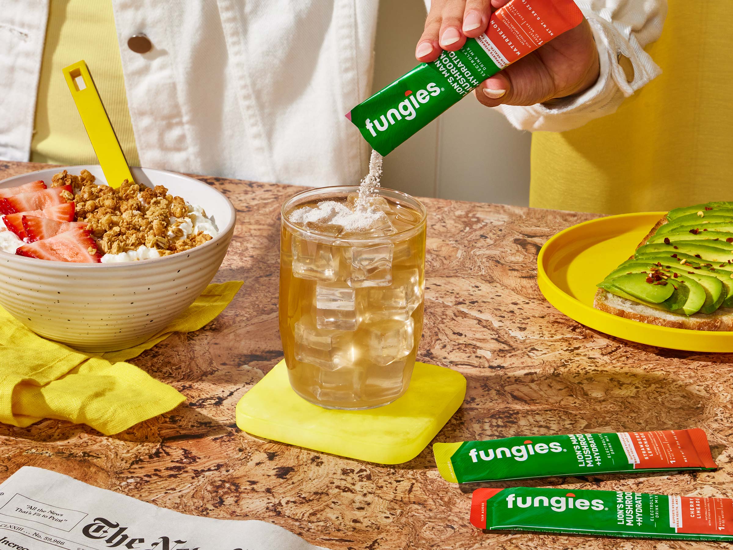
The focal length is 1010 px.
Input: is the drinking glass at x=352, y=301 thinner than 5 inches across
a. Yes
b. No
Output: a. Yes
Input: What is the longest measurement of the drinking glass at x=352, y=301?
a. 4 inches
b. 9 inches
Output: a. 4 inches
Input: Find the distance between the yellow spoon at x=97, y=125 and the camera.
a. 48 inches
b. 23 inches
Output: b. 23 inches
